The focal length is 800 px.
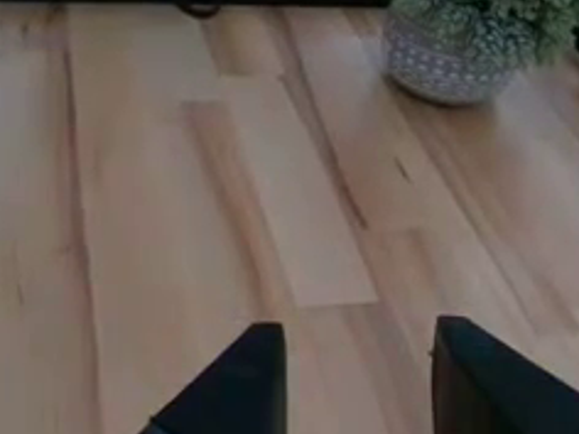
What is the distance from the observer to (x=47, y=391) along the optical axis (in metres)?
0.316

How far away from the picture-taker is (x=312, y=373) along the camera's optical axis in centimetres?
34.5

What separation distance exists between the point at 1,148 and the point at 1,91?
0.058 metres

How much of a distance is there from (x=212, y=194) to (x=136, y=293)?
0.083 metres

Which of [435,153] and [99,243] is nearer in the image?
[99,243]

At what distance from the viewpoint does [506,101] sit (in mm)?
552

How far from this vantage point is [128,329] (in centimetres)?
34.8

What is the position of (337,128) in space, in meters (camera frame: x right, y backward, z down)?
(0.029, -0.496, -0.054)

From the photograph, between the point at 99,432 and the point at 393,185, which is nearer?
the point at 99,432

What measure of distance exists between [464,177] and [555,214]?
2.17 inches

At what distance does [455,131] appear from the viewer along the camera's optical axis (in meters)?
0.514

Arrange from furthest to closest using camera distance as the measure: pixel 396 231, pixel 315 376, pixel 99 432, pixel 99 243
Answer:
pixel 396 231 → pixel 99 243 → pixel 315 376 → pixel 99 432

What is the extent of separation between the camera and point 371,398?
34.0cm

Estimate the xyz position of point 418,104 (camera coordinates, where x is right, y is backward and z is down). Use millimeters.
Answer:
(84, -532, -74)

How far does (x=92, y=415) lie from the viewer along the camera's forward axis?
1.022ft

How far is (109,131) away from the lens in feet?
1.502

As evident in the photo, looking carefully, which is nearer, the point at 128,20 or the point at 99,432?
the point at 99,432

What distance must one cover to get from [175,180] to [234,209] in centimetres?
3.9

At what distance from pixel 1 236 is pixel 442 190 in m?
0.242

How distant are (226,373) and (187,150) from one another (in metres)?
0.375

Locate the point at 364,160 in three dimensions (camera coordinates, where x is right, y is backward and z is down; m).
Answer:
(0.043, -0.473, -0.033)

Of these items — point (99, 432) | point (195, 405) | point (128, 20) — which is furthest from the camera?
point (128, 20)

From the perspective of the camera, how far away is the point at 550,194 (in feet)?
1.557
